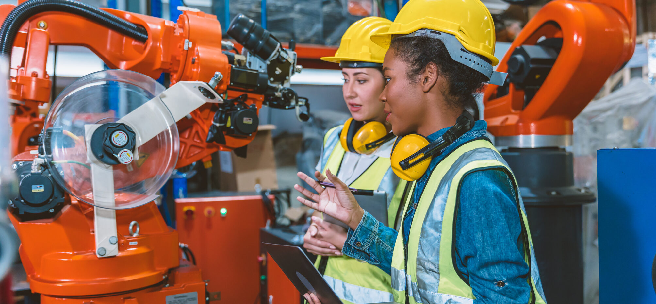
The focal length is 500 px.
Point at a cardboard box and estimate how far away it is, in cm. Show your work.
Pixel: (250, 165)
Edge pixels: (220, 190), (275, 128)
Size in pixels = √((275 - 220)² + (190 - 128)²) = 83 px
Real size ≈ 37.9 cm
Depth = focal length × real size / size in pixels = 500 × 37.9 / 83 = 228.3 cm
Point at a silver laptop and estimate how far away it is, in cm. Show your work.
Pixel: (368, 205)
Edge pixels: (324, 220), (386, 200)
Size in pixels = √((386 - 324)² + (220 - 200)²) = 65 px
Real size ≈ 15.4 cm
Depth = focal length × real size / size in pixels = 500 × 15.4 / 65 = 118.5 cm
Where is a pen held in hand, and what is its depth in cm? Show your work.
Pixel: (350, 188)
Edge pixels: (317, 182), (372, 194)
Size in pixels = √((372 - 317)² + (194 - 182)²) = 56 px
Real size ≈ 13.2 cm
Depth = focal length × real size / size in pixels = 500 × 13.2 / 56 = 117.9 cm
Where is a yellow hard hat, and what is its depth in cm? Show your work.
Pixel: (361, 44)
Edge pixels: (340, 65), (387, 19)
Size in pixels = √((387 - 340)² + (65 - 19)²) = 66 px
Real size ≈ 17.0 cm
Depth = focal length × real size / size in pixels = 500 × 17.0 / 66 = 128.8 cm
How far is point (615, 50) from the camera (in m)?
1.33
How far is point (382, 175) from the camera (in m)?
1.24
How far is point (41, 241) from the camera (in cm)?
106.0
